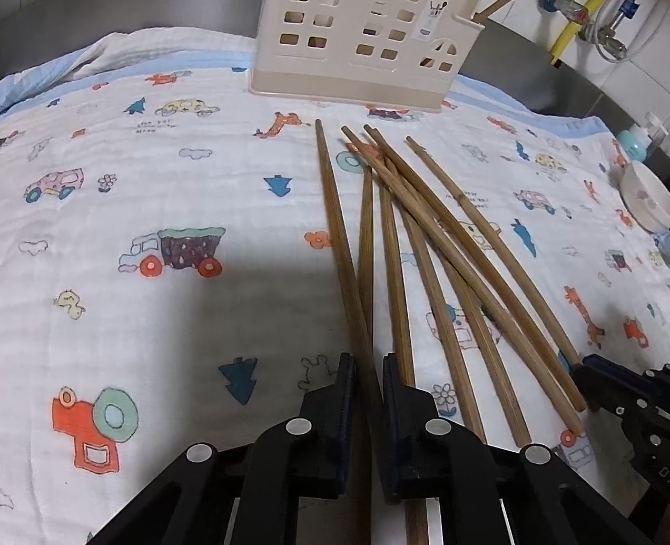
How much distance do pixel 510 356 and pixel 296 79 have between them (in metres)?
0.252

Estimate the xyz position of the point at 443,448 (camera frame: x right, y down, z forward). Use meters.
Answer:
(0.026, 0.043, 0.068)

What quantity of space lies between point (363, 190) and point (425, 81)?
0.512 ft

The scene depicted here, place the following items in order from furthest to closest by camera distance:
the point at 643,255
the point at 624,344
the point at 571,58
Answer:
1. the point at 571,58
2. the point at 643,255
3. the point at 624,344

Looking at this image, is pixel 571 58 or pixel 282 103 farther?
pixel 571 58

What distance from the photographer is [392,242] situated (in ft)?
0.564

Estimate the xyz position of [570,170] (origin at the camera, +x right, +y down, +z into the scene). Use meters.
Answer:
(0.295, -0.135, 0.320)

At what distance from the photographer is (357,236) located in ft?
0.560

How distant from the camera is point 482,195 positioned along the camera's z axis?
0.222 metres

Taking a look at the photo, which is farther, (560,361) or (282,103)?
(282,103)

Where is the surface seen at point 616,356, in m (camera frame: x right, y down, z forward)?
(0.205, 0.061, 0.166)

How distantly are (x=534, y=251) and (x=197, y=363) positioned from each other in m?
0.221

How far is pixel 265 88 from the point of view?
0.235 m

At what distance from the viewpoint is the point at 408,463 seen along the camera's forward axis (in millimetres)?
68

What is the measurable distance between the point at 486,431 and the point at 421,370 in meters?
0.044

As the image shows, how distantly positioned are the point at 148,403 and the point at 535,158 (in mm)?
399

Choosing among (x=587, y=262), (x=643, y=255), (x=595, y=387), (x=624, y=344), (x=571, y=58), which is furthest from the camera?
(x=571, y=58)

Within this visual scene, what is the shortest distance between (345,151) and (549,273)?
16.7cm

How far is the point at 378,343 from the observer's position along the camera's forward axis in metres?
0.139

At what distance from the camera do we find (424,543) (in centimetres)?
9.1

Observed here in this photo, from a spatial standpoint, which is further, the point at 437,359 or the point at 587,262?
the point at 587,262

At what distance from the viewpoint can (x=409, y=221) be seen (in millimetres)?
184

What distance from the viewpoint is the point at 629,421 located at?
10.5 cm
